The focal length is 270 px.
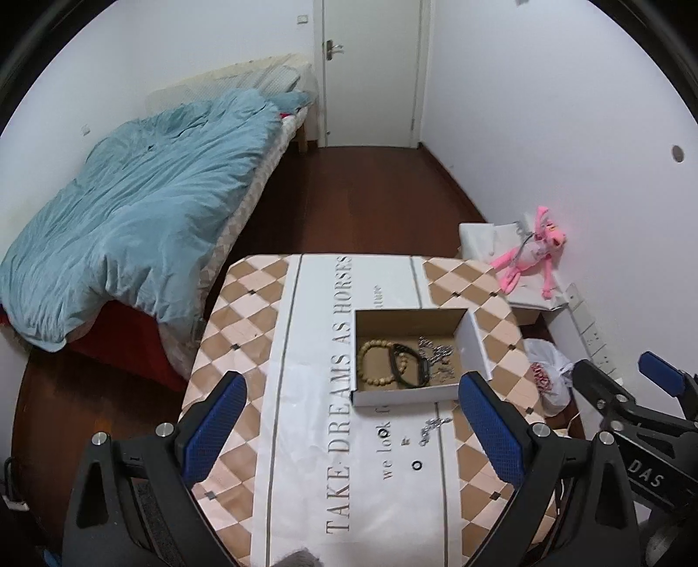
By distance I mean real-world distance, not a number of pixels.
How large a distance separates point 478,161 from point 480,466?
1.507 m

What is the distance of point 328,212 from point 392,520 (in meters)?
1.437

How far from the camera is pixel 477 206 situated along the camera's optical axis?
139.6 cm

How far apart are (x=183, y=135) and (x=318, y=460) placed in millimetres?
1697

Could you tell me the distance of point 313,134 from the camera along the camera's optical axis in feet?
6.891

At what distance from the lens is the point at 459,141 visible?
144.6 centimetres

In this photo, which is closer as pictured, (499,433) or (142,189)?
(499,433)

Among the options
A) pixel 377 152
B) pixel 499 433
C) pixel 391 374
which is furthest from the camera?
pixel 377 152

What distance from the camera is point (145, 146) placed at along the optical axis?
45.30 inches

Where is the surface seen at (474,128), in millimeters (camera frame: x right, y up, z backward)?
(722, 981, -1208)

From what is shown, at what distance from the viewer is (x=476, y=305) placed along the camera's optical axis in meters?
0.467

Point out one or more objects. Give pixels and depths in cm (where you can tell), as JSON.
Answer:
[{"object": "open cardboard box", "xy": [473, 344], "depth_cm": 35.2}, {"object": "black band", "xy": [410, 369]}, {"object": "loose silver chain", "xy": [431, 425]}, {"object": "table", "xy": [244, 349], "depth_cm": 40.4}, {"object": "black ring", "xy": [416, 464]}, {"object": "wooden bead bracelet", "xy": [371, 364]}]

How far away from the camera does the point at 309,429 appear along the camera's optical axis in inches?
12.91

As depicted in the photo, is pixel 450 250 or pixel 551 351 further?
pixel 450 250

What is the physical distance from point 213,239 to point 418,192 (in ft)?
4.721

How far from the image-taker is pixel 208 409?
79 mm

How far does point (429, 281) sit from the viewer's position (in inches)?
19.86

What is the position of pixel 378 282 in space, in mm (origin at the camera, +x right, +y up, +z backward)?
(52, 26, -502)
